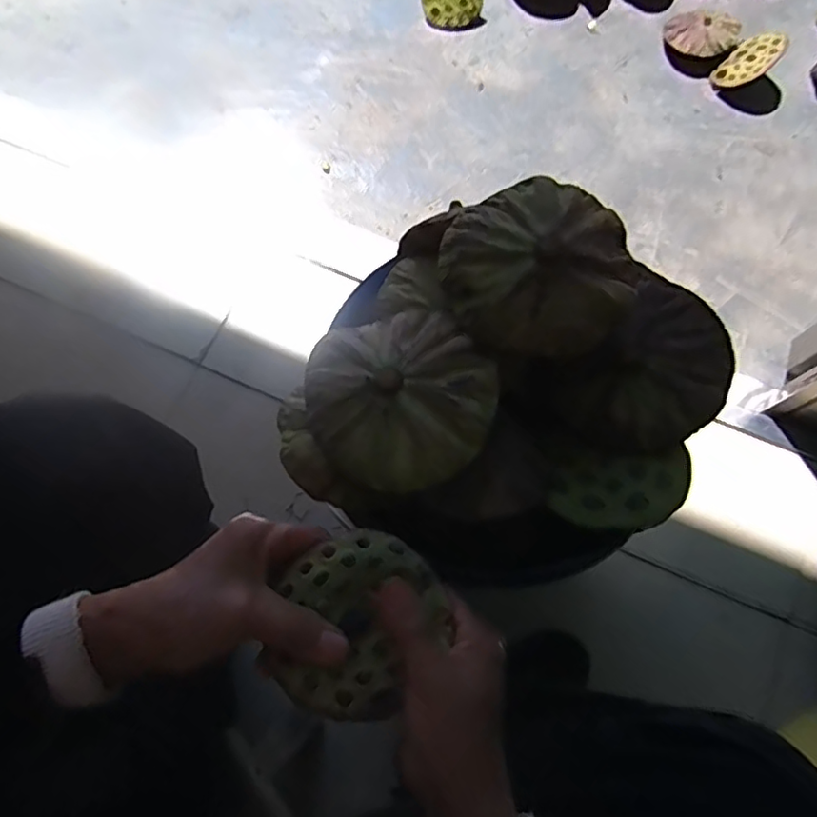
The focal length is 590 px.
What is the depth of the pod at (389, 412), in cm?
38.3
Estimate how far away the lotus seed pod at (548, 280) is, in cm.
38.1
